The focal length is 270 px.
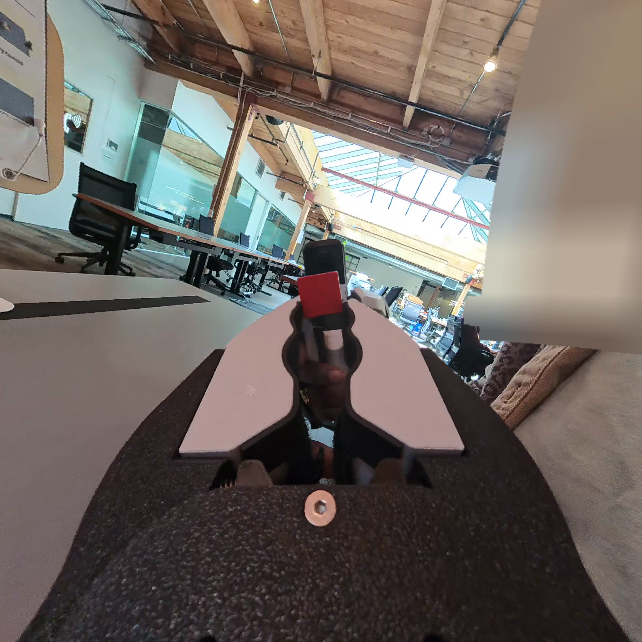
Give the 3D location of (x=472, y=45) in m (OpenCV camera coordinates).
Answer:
(1.492, -2.716, 2.656)

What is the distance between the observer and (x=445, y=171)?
12.785 feet

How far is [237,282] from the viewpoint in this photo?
4.331 metres

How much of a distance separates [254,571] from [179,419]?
42 millimetres

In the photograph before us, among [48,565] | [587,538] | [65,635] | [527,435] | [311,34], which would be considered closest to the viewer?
[65,635]

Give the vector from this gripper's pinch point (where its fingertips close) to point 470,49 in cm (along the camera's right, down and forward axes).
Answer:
(150.1, -270.9, 255.7)

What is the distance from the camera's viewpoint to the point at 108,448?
211mm

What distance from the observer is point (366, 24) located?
2.868m

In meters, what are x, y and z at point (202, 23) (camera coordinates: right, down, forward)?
(-1.615, -4.041, 3.659)

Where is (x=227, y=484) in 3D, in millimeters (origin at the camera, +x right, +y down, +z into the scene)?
(-22, 38, 63)

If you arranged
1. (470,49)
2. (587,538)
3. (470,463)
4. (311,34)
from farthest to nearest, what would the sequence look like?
(311,34) > (470,49) > (587,538) > (470,463)

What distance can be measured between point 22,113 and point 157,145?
5.812 metres

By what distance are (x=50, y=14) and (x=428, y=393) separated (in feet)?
19.142

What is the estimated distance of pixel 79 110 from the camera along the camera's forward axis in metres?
3.867

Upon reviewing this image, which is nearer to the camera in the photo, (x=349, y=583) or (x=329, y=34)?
(x=349, y=583)

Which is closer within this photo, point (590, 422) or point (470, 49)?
point (590, 422)

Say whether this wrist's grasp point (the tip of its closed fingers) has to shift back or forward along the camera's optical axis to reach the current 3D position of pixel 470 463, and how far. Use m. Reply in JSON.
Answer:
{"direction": "back", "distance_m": 0.084}

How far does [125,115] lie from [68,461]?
6261 mm

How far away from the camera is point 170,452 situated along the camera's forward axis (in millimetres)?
63

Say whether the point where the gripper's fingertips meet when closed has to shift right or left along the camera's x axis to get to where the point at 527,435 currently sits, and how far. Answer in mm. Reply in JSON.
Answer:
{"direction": "right", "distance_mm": 171}

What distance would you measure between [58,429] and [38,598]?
4.79 inches

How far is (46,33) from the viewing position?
1.121 ft

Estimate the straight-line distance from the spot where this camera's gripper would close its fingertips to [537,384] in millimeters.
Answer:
210

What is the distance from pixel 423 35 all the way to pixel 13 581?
3.881 metres

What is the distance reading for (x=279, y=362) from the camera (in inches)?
3.50

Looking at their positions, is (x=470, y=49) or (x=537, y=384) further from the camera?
(x=470, y=49)

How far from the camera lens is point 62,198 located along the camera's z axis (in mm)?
4028
